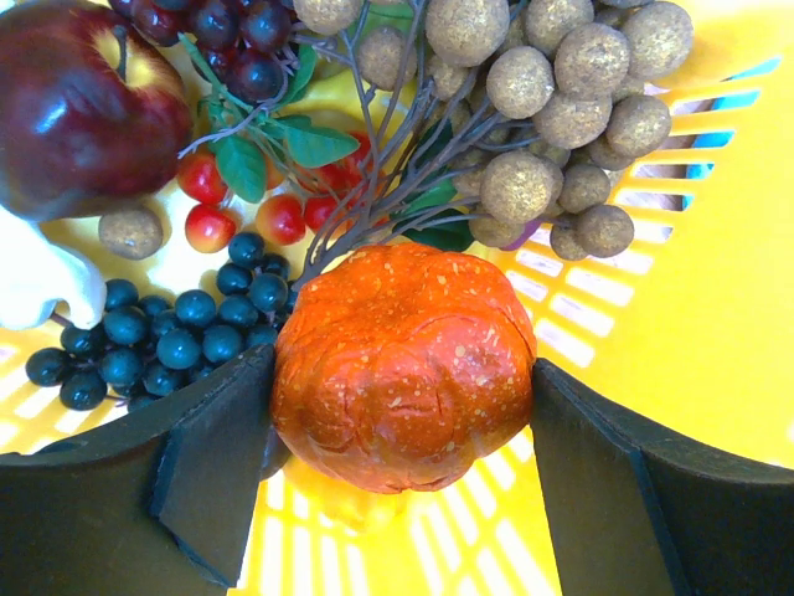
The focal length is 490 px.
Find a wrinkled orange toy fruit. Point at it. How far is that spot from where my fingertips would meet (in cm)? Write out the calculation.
Where the fingertips would meet: pixel (402, 362), depth ≈ 14.9 cm
Wrinkled orange toy fruit: pixel (406, 348), depth ≈ 11.4 cm
Forward = object depth − fingertip depth = 11.4 − 14.9 = -3.5 cm
Right of the fingertips ≈ 0.1 cm
Down from the fingertips ≈ -0.8 cm
Total distance = √(forward² + right² + down²) = √((-3.5)² + 0.1² + (-0.8)²) = 3.6 cm
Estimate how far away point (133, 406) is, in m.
0.231
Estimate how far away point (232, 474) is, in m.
0.109
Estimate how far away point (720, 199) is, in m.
0.179
